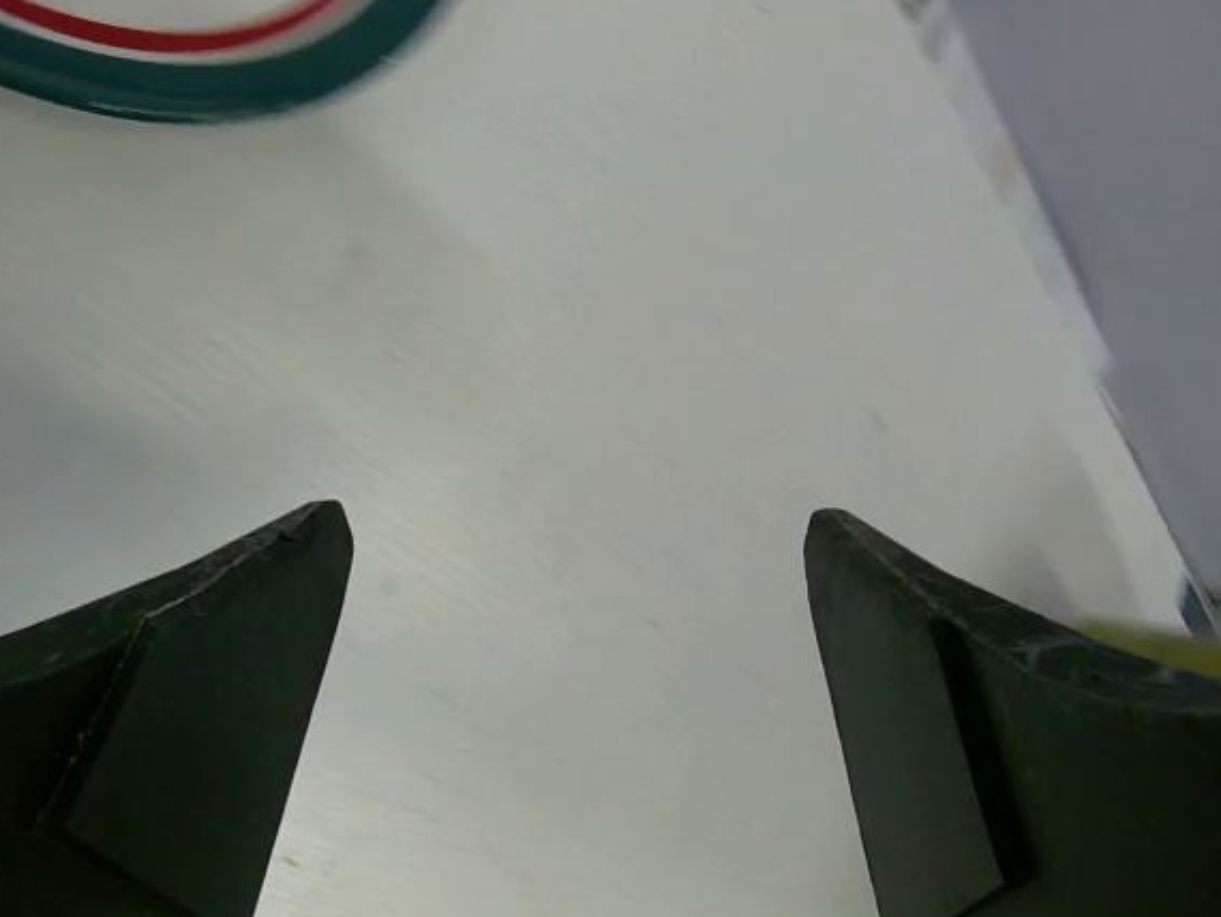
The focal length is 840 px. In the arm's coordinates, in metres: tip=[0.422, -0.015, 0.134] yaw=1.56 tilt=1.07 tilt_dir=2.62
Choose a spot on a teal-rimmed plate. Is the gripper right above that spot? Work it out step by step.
Teal-rimmed plate: at (170, 71)
Where the gripper would land: (322, 488)
Offset right in the picture ≈ -0.042 m
Offset up in the picture ≈ 0.102 m
Picture right, in the arm's axes = (cos(yaw), sin(yaw)) = (cos(1.56), sin(1.56)) = (0.011, 1.000)
Picture up, in the arm's axes = (-sin(yaw), cos(yaw)) = (-1.000, 0.011)
Move = offset right × picture right + offset up × picture up = -0.042 × (0.011, 1.000) + 0.102 × (-1.000, 0.011) = (-0.102, -0.041) m
Goal = tip + move = (0.422, -0.015) + (-0.102, -0.041) = (0.320, -0.056) m
Distance to move = √((-0.102)² + (-0.041)²) = 0.110 m
Lined up (within 0.02 m)? 0.110 ≥ 0.02, so no
